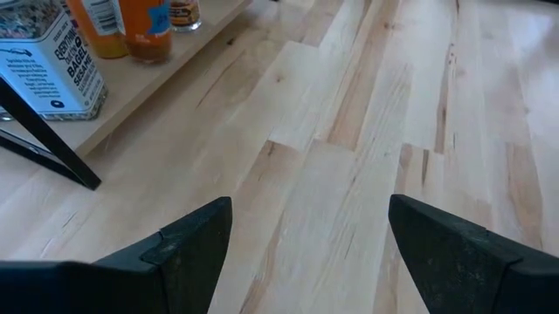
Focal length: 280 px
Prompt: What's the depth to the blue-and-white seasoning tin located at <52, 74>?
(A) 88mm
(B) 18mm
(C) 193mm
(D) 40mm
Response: (C)

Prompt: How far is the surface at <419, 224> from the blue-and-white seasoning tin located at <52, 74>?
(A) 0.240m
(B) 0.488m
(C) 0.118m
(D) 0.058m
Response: (A)

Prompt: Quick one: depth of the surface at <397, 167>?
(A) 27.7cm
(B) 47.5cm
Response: (A)

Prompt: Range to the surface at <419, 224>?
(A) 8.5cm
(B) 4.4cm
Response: (A)

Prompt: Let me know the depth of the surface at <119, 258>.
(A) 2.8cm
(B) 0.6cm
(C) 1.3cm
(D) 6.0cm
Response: (D)

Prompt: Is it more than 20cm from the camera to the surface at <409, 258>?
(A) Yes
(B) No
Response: (B)

